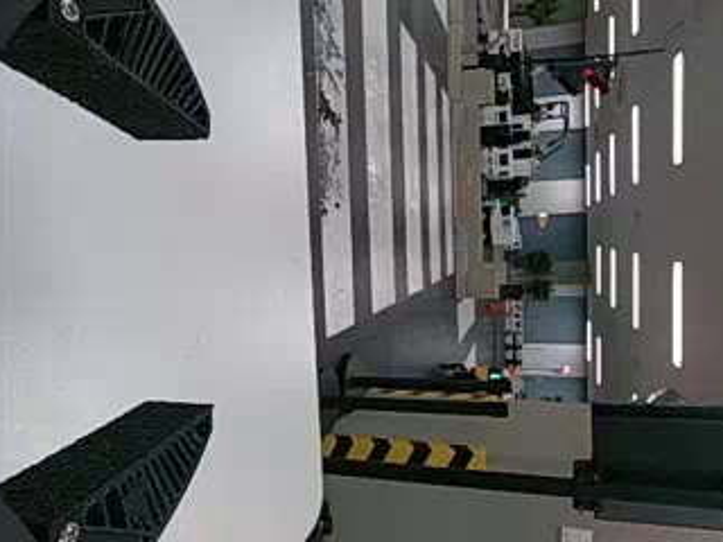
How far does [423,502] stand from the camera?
2235 millimetres

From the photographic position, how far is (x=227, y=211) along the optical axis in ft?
1.438

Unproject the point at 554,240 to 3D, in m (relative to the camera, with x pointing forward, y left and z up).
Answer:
(11.222, -4.536, 0.718)

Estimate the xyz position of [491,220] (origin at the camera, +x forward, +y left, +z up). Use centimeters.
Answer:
(872.2, -235.1, 92.0)

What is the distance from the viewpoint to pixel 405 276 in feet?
12.964

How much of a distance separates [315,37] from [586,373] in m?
10.799

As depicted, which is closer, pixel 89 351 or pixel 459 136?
pixel 89 351

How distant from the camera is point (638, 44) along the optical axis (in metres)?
6.937

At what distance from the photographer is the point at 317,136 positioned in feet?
7.917

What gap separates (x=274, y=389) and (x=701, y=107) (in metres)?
5.763

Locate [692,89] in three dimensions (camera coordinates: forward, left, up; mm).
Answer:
(4941, -3516, 1938)

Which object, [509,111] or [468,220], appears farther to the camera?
[509,111]

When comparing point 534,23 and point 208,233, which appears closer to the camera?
point 208,233

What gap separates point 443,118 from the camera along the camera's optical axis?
5.679m

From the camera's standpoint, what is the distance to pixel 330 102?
2.557m

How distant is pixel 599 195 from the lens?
398.97 inches

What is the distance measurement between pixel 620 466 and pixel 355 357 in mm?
1748

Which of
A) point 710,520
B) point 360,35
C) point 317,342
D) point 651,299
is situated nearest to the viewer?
point 710,520

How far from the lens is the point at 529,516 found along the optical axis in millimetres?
2076

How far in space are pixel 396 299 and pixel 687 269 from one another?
3.661 m

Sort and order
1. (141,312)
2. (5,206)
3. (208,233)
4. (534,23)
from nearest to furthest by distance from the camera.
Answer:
1. (5,206)
2. (141,312)
3. (208,233)
4. (534,23)

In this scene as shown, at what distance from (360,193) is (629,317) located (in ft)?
23.018

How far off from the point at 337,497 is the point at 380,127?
232.9cm
